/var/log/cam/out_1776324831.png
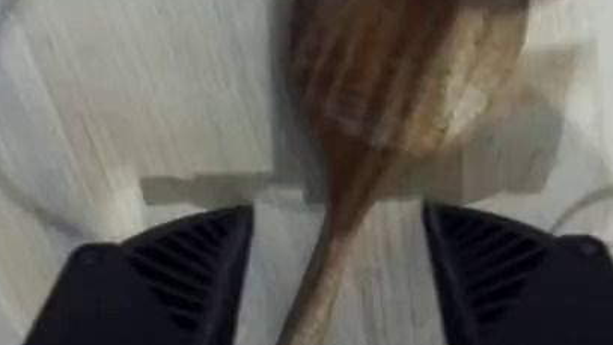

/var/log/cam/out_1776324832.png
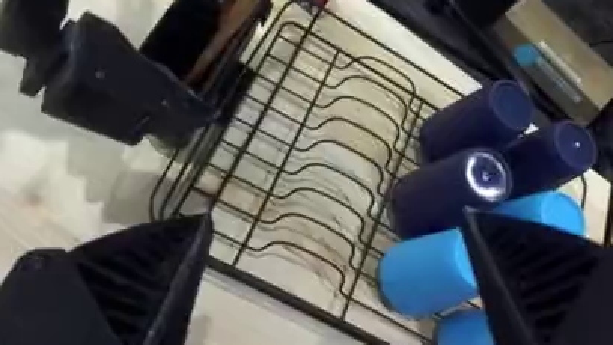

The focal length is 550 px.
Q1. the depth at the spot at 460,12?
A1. 1.787 m

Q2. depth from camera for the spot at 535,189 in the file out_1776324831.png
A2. 0.200 m

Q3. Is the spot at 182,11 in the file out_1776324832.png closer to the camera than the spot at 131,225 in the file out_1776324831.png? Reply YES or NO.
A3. NO

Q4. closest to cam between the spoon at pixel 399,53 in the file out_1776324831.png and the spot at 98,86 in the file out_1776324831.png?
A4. the spoon at pixel 399,53 in the file out_1776324831.png

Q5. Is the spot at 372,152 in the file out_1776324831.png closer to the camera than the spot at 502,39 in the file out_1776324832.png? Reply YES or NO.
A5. YES

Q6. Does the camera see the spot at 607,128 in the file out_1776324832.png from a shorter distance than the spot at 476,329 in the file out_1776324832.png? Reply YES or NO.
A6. NO

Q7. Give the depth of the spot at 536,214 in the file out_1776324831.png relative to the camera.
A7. 0.205 m

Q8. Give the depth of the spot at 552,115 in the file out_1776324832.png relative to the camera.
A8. 1.863 m

